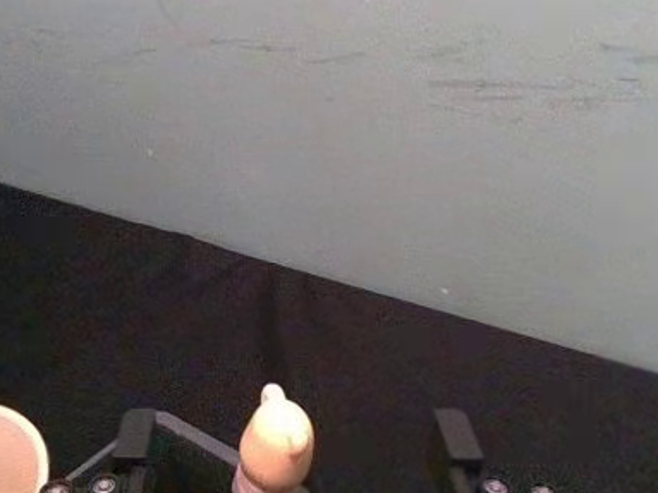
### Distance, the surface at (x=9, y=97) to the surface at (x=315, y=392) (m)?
Approx. 0.513 metres.

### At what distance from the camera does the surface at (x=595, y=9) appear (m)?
Approx. 0.351 metres.

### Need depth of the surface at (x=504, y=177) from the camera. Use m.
Approx. 0.419 metres.

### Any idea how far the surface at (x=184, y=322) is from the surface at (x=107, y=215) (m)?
Approx. 0.235 metres.

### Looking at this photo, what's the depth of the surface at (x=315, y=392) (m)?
Approx. 0.405 metres.

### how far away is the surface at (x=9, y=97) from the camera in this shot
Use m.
Approx. 0.699 metres.

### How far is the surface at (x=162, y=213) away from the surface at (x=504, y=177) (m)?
Approx. 0.336 metres.

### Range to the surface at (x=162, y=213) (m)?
Approx. 0.629 metres.

